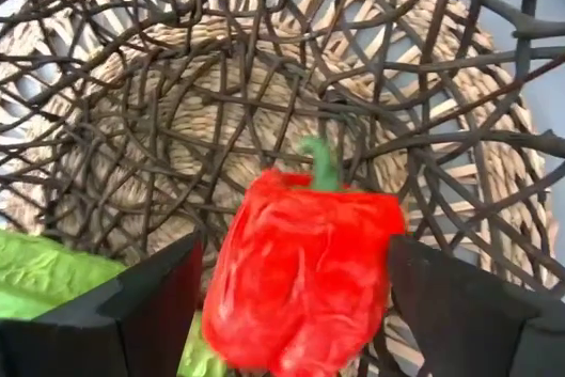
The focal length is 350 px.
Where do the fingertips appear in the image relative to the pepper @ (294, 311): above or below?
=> above
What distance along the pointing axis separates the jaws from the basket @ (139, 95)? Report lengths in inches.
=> 4.8 in
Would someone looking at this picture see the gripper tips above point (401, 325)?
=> yes
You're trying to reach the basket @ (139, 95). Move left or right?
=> left
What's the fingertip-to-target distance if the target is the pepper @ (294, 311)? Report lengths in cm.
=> 2.5 cm
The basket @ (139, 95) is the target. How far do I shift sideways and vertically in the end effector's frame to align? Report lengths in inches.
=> left: 3.4 in; up: 1.4 in
